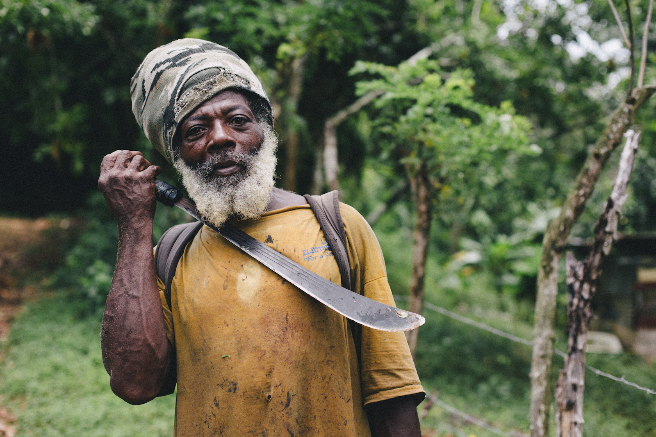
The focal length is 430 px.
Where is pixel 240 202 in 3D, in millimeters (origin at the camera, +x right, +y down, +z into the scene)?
(-296, -54, 1436)

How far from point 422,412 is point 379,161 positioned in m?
3.70

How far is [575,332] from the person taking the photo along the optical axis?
238 centimetres

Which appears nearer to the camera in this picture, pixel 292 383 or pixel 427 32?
pixel 292 383

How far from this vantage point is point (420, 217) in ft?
11.5

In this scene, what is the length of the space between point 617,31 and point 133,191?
688 centimetres

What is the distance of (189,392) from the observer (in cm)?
136

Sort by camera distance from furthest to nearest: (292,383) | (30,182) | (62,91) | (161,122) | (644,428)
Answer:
(30,182) > (62,91) > (644,428) > (161,122) > (292,383)

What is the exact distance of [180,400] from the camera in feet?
4.57

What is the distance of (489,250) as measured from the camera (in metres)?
10.3

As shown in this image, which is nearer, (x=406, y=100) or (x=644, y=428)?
(x=406, y=100)

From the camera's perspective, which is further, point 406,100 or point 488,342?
point 488,342

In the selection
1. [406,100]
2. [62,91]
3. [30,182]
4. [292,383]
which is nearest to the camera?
[292,383]

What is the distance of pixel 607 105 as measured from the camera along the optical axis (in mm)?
6266

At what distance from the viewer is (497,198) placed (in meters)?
5.39

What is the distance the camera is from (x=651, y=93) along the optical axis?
7.50 ft

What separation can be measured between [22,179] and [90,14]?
8.52 meters

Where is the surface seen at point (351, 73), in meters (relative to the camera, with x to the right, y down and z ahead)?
(0.18, -1.06, 3.12)

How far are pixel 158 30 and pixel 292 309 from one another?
487 centimetres

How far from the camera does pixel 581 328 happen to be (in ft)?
7.72

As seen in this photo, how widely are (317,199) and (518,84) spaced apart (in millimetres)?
4931

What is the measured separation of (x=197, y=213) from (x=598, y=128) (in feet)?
20.5

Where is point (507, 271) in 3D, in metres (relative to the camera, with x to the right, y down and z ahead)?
(4.25, 1.25, 10.07)
